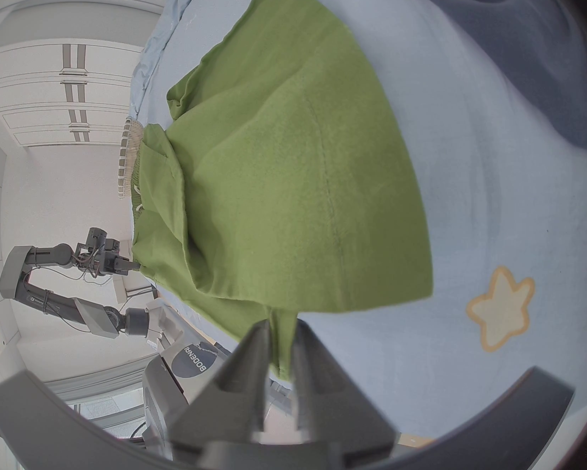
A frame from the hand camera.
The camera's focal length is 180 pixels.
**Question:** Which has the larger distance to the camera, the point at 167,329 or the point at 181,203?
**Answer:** The more distant is the point at 167,329.

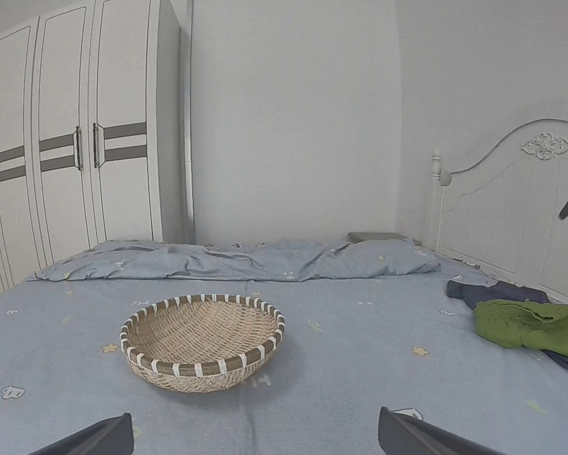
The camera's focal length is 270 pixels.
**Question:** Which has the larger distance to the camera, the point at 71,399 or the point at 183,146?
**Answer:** The more distant is the point at 183,146.

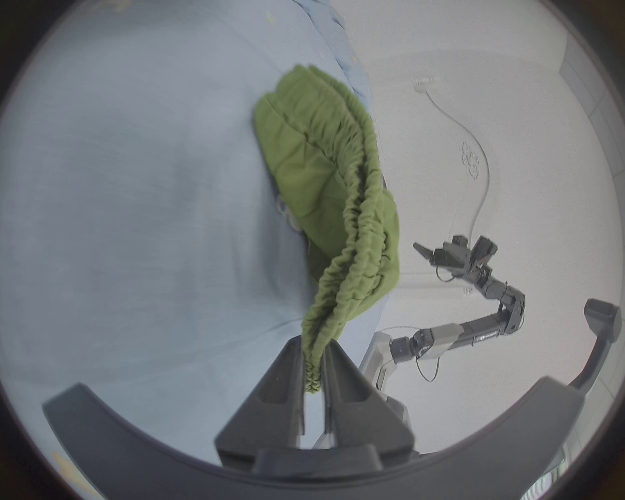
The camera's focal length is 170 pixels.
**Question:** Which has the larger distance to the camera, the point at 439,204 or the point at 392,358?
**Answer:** The more distant is the point at 439,204.

